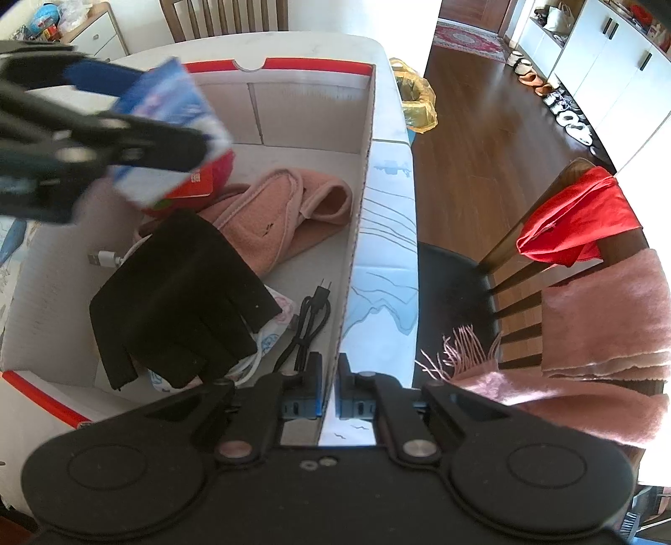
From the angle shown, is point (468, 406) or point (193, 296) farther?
point (193, 296)

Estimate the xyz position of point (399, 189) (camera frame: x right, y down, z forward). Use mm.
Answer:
(52, -85, 254)

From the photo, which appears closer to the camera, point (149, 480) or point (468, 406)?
point (149, 480)

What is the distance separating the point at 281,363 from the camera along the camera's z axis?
211 mm

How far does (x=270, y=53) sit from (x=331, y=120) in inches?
9.98

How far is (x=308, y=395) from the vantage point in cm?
9.6

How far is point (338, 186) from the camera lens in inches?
9.20

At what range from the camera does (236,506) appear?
40mm

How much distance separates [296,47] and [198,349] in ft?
1.50

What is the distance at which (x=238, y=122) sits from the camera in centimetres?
26.1

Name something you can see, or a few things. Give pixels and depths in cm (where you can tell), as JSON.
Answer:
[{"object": "black cable", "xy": [308, 323]}, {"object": "black glove", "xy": [176, 294], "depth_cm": 17.1}, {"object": "pink cloth", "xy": [285, 210], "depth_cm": 22.3}, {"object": "white USB lead", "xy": [105, 258], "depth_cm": 19.4}]

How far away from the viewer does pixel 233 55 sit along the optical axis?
382 mm

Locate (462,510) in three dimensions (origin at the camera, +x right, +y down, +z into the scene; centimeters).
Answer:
(2.0, 3.6, 3.9)

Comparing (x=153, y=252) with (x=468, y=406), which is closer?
(x=468, y=406)

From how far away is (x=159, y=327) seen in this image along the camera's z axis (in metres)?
0.17

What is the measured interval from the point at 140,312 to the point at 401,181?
0.23 meters

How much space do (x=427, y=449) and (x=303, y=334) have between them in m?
0.16

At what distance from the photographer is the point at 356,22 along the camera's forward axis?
2.650 ft
